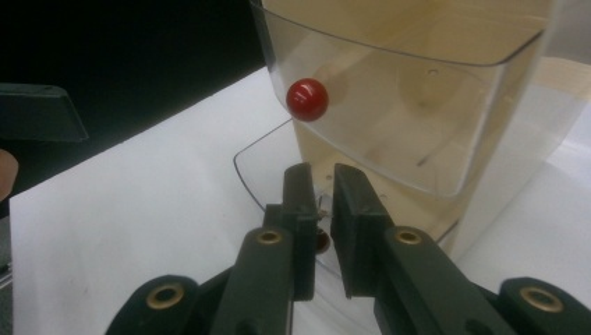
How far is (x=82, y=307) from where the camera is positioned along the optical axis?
227 mm

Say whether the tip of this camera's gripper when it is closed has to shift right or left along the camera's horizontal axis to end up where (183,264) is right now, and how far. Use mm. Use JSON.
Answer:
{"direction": "left", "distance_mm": 96}

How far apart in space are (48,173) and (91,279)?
7.28 inches

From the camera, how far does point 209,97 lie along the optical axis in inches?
15.45

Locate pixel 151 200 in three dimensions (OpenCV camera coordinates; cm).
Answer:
(-13.7, 3.1, 28.8)

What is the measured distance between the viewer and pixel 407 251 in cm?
6.4

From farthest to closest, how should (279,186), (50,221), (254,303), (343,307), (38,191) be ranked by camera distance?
(38,191), (50,221), (279,186), (343,307), (254,303)

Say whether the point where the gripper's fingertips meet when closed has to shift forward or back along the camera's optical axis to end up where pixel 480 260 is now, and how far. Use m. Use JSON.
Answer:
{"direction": "forward", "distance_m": 0.086}

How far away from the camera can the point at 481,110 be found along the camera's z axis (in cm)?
8.7

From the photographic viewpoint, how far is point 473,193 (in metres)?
0.114

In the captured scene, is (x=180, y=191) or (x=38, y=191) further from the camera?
(x=38, y=191)

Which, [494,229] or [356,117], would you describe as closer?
[356,117]

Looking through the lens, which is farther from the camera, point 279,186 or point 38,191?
point 38,191

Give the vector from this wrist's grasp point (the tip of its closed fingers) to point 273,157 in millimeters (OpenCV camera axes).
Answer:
(-29, -17, 184)

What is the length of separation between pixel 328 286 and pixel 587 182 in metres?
0.205

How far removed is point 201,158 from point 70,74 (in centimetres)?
17.4

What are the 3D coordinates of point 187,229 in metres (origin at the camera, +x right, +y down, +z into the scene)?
(-0.092, 0.053, 0.258)

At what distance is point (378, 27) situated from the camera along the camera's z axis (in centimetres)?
20.4

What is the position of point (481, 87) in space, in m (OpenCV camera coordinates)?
(0.050, -0.022, 0.081)

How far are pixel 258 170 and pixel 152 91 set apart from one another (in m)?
0.191

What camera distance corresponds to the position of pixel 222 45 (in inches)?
15.35

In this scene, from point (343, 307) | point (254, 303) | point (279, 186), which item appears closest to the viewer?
point (254, 303)

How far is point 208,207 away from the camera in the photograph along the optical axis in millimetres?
270

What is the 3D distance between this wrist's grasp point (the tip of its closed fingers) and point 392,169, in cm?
3.4

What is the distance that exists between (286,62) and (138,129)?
31.8 cm

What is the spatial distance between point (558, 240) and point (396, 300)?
0.673ft

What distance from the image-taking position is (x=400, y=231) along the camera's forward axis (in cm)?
7.2
